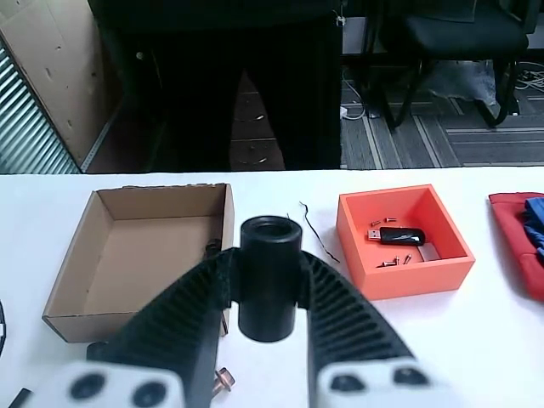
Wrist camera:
the spot at (25, 297) / the spot at (326, 226) distance (metres): 0.320
closer to camera (the spot at (418, 287) vs the spot at (122, 52)): spot at (418, 287)
the spot at (412, 323) camera distance (metres): 0.352
